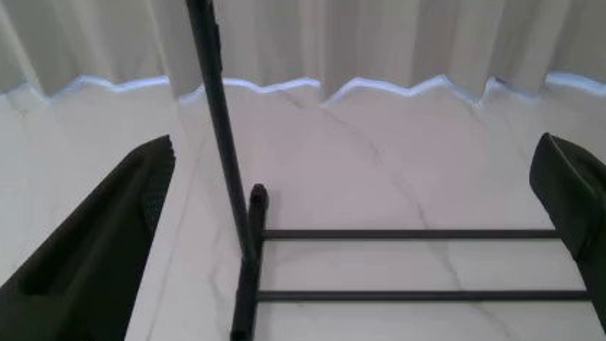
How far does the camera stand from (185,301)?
2.936ft

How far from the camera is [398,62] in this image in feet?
4.222

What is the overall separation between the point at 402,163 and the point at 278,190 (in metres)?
0.310

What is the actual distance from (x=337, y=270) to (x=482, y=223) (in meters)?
0.336

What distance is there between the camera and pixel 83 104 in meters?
1.331

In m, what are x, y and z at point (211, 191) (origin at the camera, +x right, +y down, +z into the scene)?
(-0.208, 0.048, 1.091)

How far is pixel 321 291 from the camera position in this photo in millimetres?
891

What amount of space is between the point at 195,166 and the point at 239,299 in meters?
0.417

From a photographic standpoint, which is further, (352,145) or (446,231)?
(352,145)

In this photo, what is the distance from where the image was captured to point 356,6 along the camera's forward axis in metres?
1.200

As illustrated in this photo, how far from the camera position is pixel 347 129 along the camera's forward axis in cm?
123.0

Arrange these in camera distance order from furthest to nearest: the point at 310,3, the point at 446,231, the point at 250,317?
the point at 310,3, the point at 446,231, the point at 250,317

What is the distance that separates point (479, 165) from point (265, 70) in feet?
2.085

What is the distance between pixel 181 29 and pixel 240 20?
0.510 ft

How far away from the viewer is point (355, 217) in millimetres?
1020

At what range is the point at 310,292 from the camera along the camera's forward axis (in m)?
0.887

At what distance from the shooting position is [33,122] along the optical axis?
128.3cm

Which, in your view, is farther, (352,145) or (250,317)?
(352,145)

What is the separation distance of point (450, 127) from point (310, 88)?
0.410m

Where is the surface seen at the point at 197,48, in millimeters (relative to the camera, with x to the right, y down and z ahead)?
(-112, -131, 500)

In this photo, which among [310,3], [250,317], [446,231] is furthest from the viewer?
[310,3]

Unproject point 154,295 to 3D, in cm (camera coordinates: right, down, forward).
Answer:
(-28.3, 24.0, 90.3)

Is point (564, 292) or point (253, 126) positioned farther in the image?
point (253, 126)
